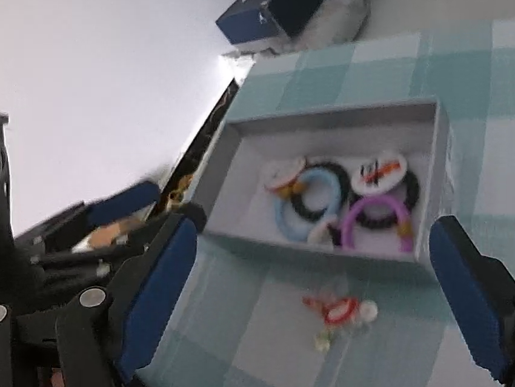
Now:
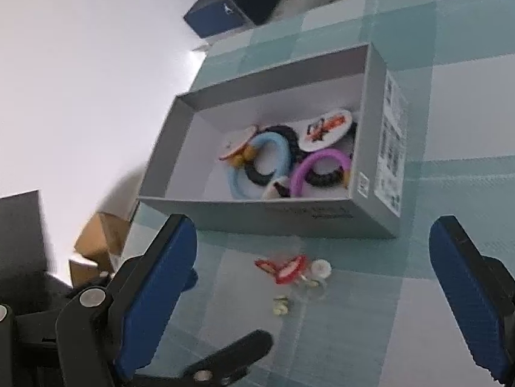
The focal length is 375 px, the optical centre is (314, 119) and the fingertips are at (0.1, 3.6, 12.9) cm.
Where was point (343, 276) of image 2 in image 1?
[388, 319]
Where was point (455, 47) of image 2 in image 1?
[510, 101]
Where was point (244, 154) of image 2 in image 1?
[293, 187]
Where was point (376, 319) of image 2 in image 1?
[417, 360]
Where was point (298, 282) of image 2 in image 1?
[346, 323]
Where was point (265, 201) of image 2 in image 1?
[320, 245]
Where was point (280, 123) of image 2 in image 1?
[331, 159]
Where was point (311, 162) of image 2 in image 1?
[363, 204]
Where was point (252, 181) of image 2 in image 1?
[299, 214]
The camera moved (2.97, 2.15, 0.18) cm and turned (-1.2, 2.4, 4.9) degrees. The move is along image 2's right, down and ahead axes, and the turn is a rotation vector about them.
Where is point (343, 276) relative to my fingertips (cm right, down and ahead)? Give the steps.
In image 1: (388, 319)
Lens distortion: too large to triangulate
Estimated depth: about 20.7 cm
Right of the camera: about 1.7 cm
Down from the camera: about 9.3 cm
Offset = (right, down, depth) - fingertips = (1.7, 9.3, 20.7) - (0.1, 3.6, 12.9) = (1.6, 5.7, 7.8) cm
If I closed now, would that point be between the fingertips? no
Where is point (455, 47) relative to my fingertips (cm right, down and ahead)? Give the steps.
In image 1: (510, 101)
Lens distortion: too large to triangulate
Estimated depth: about 25.3 cm
Right of the camera: about 10.2 cm
Down from the camera: about -5.1 cm
Offset = (right, down, depth) - fingertips = (10.2, -5.1, 25.3) - (0.1, 3.6, 12.9) = (10.1, -8.7, 12.4) cm
If I closed now, would that point be between the fingertips? no
